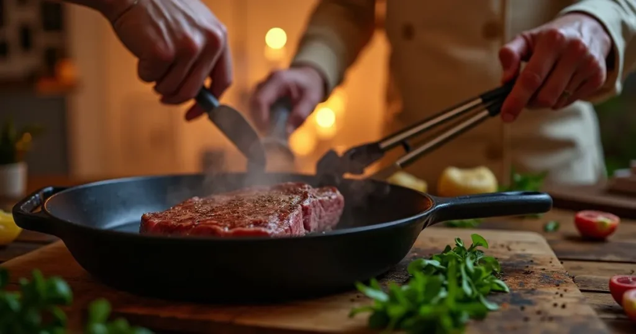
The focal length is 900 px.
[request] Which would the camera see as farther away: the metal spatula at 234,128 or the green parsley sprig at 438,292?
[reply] Farther: the metal spatula
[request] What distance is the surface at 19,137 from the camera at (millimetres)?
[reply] Maybe 1132 millimetres.
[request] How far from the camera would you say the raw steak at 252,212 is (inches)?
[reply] Its depth is about 28.3 inches.
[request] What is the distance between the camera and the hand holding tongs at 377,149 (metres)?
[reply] I'd estimate 0.839 metres.
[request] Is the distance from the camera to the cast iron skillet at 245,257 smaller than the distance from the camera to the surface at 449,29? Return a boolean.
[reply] true
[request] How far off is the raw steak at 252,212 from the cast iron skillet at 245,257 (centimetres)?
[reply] Somewhere around 11.0 centimetres.
